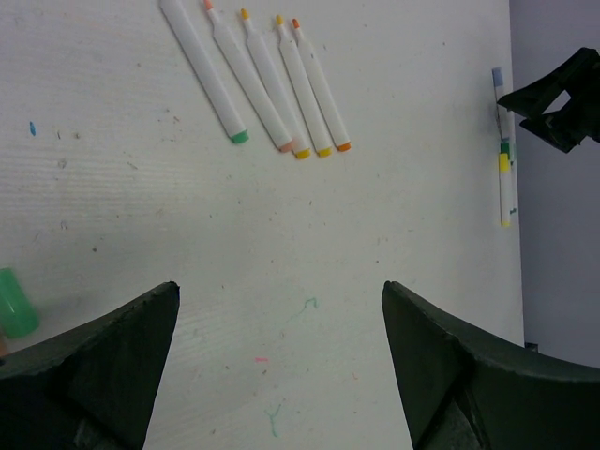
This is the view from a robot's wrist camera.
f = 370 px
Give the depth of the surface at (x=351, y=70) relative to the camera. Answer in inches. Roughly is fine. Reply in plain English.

From where the picture was taken, the surface at (x=351, y=70) is about 13 inches away.

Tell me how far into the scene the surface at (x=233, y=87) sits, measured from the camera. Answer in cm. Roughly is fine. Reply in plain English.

The z-distance from the camera to the surface at (x=233, y=87) is 25 centimeters.

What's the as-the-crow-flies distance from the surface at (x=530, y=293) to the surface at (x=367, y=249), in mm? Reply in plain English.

The distance of the surface at (x=530, y=293) from the surface at (x=367, y=249) is about 541 millimeters.

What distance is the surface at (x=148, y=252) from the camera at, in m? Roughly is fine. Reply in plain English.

The surface at (x=148, y=252) has a depth from the camera of 0.21 meters.

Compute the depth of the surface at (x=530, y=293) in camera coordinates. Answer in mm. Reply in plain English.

From the viewpoint of this photo, the surface at (x=530, y=293) is 716 millimeters away.

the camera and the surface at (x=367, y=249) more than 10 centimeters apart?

Yes.

